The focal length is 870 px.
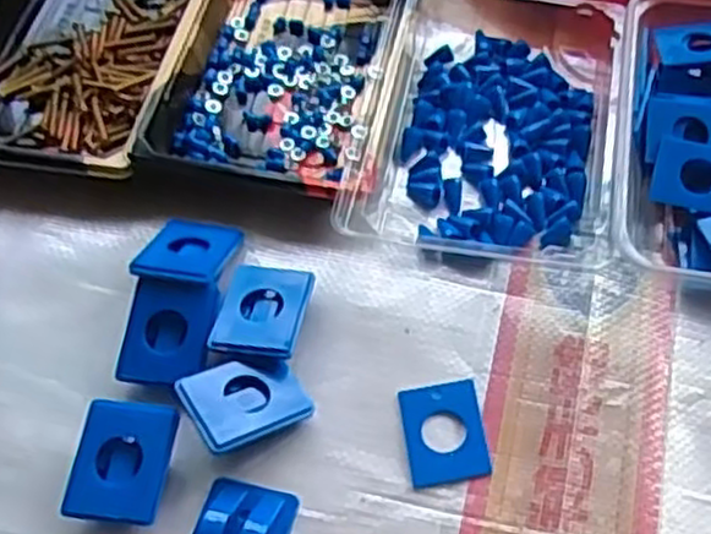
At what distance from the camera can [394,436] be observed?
1.147 feet

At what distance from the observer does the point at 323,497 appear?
34.0cm

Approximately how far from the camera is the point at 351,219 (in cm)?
37.3

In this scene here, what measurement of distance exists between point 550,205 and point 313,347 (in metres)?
0.13

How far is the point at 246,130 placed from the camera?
438mm

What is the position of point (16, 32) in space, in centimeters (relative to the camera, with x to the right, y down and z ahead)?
(-17.2, -12.1, 48.5)

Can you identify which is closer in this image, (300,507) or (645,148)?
(300,507)

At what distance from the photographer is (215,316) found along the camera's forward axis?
369 millimetres

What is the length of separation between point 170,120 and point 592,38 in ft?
0.73

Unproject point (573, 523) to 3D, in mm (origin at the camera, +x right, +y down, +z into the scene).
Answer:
(83, 98, 320)

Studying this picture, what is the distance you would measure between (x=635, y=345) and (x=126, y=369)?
211 mm

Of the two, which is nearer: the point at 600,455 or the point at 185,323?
the point at 600,455

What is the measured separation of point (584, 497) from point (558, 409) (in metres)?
0.04

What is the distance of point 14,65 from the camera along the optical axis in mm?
478

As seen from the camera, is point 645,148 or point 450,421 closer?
point 450,421

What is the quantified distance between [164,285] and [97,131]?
108 millimetres

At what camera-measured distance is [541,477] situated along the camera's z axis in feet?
1.09

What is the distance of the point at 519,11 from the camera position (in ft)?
1.56

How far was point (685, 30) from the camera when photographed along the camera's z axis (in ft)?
1.36

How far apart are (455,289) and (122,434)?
14.8 centimetres

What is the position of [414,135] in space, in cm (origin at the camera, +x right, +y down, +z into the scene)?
(3.0, -6.4, 42.5)
